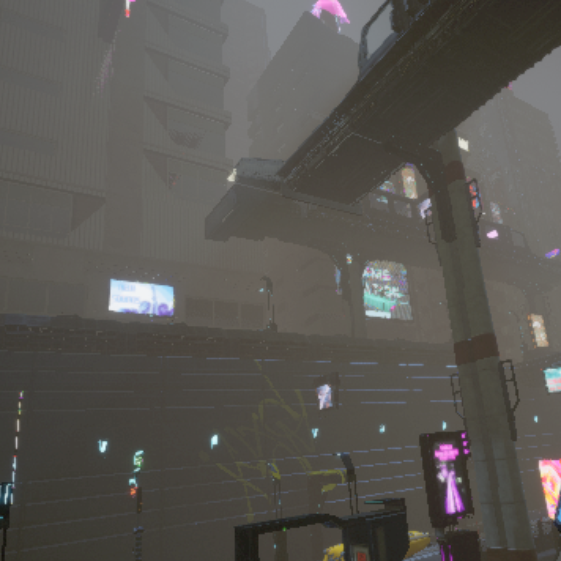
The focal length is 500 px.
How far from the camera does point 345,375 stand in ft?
112

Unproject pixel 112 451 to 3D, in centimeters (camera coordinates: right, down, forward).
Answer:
(-820, 865, 2635)

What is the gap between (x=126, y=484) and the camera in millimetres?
25896

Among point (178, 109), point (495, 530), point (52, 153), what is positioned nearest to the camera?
point (495, 530)

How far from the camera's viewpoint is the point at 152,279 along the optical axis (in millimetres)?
46489

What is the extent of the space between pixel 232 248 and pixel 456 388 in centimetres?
2553

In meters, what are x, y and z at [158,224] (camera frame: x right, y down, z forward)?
(-10.78, -4.96, 48.75)

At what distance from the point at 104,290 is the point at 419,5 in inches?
1324

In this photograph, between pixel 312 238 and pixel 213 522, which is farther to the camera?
pixel 312 238

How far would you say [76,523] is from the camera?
2442cm

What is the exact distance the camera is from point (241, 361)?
30968 mm

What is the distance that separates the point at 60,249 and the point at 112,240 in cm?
412

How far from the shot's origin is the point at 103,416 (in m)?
26.6

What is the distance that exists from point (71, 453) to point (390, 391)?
20.3 m

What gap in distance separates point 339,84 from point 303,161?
1501 inches

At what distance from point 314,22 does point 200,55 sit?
1459 cm

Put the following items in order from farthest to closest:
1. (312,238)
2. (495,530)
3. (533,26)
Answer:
(312,238) → (495,530) → (533,26)

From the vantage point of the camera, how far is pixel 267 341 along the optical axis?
1295 inches

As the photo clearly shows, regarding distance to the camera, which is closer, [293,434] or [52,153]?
[293,434]

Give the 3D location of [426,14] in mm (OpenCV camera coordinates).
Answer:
(5559, -9925, 18873)

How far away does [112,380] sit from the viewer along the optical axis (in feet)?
89.8

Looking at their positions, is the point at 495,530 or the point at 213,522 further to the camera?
the point at 213,522

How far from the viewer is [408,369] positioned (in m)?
36.9
